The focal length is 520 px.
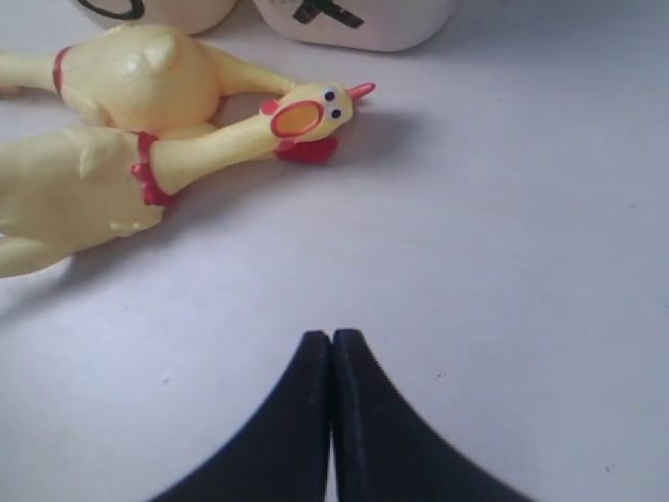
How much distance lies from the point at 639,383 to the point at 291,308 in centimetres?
20.5

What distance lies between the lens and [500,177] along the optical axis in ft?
1.124

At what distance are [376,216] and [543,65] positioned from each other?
6.18 inches

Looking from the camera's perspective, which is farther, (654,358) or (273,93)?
(273,93)

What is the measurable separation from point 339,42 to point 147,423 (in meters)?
0.301

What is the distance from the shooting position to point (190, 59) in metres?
0.361

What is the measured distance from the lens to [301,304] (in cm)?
34.8

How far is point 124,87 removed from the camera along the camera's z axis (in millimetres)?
359

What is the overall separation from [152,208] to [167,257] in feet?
0.135

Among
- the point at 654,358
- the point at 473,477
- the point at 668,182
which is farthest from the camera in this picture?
the point at 668,182

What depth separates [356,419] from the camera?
0.267 feet

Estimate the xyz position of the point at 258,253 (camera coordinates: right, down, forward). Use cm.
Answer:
(-5.3, 0.2, 36.7)

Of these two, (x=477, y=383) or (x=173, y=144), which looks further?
(x=173, y=144)

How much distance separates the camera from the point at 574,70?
353 mm

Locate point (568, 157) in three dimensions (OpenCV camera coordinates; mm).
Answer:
(150, -60, 336)

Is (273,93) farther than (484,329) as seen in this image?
Yes

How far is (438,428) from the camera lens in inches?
12.00

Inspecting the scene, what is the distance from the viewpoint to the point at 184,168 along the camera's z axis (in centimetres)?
35.6

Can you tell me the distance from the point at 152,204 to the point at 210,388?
130mm

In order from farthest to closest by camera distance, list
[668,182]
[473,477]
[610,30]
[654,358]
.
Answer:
1. [610,30]
2. [668,182]
3. [654,358]
4. [473,477]

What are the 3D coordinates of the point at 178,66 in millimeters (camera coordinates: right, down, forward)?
(-107, -127, 354)

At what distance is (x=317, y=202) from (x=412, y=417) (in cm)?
29.4

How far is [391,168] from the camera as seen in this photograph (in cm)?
36.3
